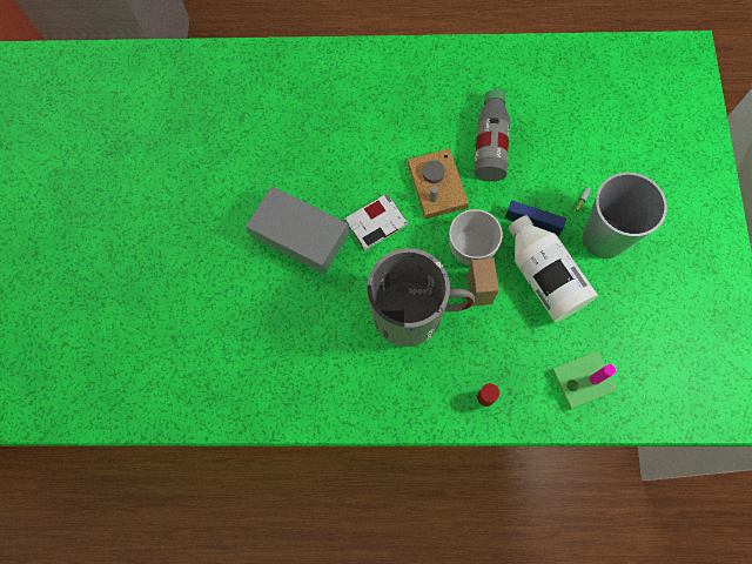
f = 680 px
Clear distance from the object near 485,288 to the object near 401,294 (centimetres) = 0.7
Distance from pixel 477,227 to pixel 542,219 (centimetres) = 8.6
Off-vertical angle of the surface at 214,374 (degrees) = 90
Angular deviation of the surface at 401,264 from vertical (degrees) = 1
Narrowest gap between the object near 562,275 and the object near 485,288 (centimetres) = 3.3
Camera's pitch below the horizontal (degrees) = 72
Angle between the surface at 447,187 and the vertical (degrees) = 89
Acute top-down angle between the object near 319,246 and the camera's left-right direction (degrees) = 28
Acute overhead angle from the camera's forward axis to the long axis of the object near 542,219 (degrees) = 64
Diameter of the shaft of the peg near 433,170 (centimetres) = 3.1
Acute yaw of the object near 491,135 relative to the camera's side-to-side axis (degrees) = 84
